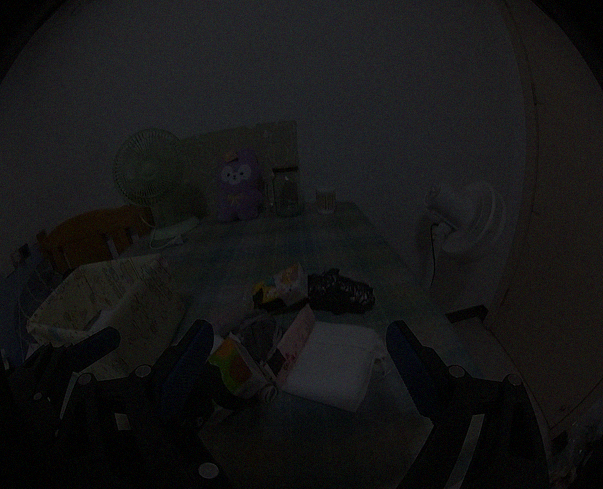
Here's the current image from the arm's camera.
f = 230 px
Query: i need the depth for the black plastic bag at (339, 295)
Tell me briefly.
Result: Maybe 282 millimeters.
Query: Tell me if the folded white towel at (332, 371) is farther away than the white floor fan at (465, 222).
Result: Nope.
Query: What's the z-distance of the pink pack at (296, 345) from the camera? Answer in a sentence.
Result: The pink pack at (296, 345) sits about 218 millimeters away.
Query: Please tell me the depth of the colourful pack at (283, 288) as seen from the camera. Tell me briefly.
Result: 283 millimeters or so.
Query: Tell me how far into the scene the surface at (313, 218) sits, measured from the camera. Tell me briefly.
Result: About 617 millimeters.
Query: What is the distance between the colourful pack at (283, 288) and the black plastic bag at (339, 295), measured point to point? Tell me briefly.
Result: Best guess: 70 millimeters.
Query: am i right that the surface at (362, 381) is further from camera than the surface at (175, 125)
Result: Nope.
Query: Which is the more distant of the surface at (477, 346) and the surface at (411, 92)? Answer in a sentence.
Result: It would be the surface at (477, 346).
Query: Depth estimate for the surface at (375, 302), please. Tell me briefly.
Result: 300 millimeters, roughly.
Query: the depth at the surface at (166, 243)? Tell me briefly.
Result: Roughly 565 millimeters from the viewpoint.
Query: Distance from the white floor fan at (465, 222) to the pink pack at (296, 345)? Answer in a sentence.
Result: I'd say 653 millimeters.
